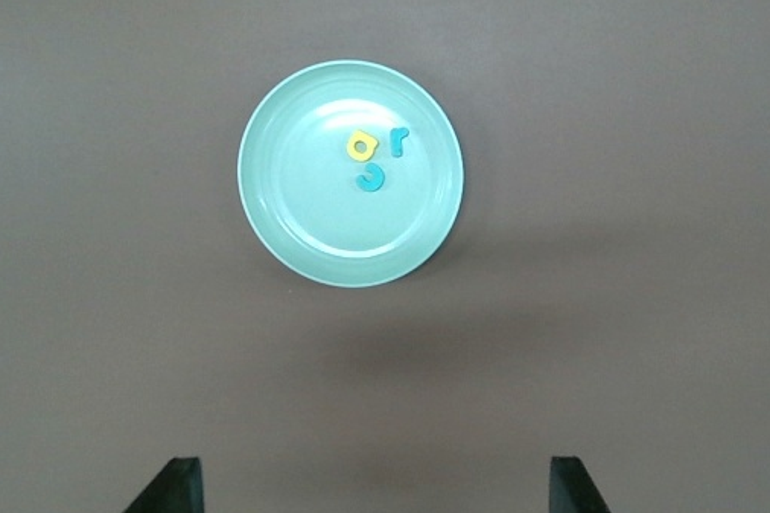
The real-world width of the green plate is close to 20 centimeters.
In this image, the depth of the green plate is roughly 53 centimeters.
